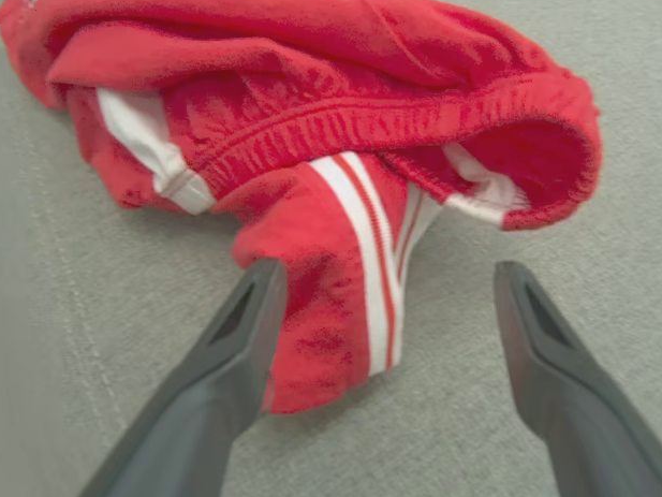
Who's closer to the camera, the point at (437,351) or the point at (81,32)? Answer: the point at (437,351)
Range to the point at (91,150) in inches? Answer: around 9.1 in
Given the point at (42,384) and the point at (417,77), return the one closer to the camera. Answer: the point at (417,77)
